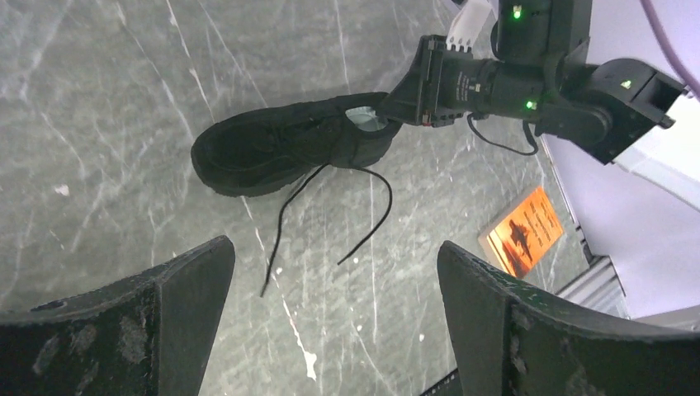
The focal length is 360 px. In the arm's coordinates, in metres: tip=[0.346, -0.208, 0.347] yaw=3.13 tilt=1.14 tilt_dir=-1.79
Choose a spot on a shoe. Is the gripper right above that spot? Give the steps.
Shoe: at (261, 148)
Spot straight below the gripper: (235, 264)
Offset right in the picture ≈ 0.012 m
Offset up in the picture ≈ 0.137 m
Picture right, in the arm's axes = (cos(yaw), sin(yaw)) = (cos(3.13), sin(3.13)) = (-1.000, 0.012)
Picture up, in the arm's axes = (-sin(yaw), cos(yaw)) = (-0.012, -1.000)
Move = offset right × picture right + offset up × picture up = 0.012 × (-1.000, 0.012) + 0.137 × (-0.012, -1.000) = (-0.014, -0.137) m
Goal = tip + move = (0.346, -0.208) + (-0.014, -0.137) = (0.332, -0.345) m
Length of the move = √((-0.014)² + (-0.137)²) = 0.138 m
Lined up (within 0.02 m)? 0.138 ≥ 0.02, so no
